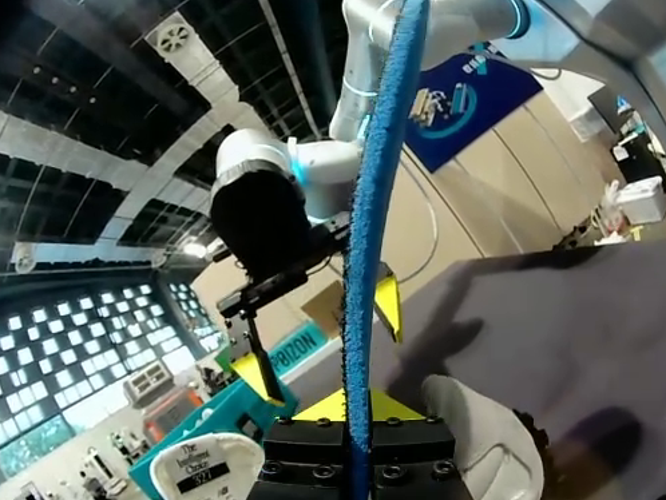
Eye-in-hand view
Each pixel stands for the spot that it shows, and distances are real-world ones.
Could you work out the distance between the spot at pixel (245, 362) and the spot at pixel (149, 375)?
around 318.5 cm
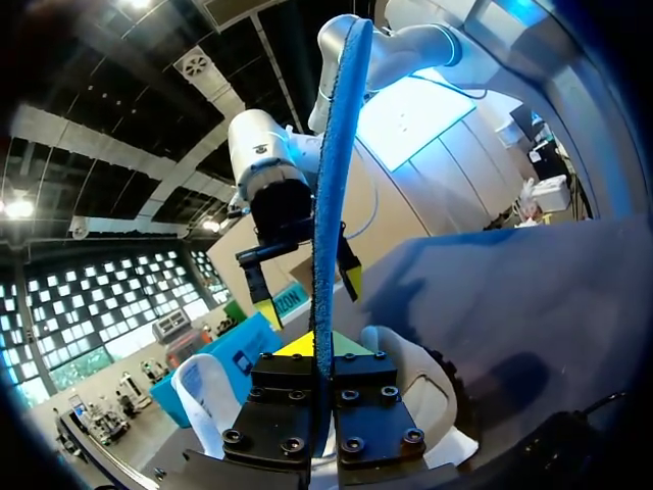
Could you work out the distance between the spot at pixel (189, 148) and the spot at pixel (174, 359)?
around 518.8 cm
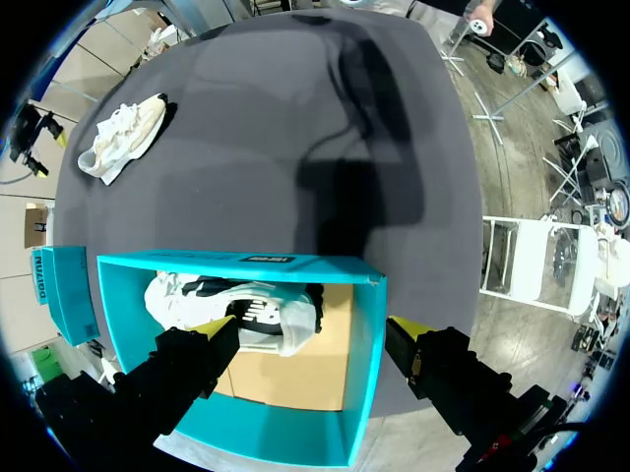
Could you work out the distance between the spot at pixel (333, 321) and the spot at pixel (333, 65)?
around 45.0 cm
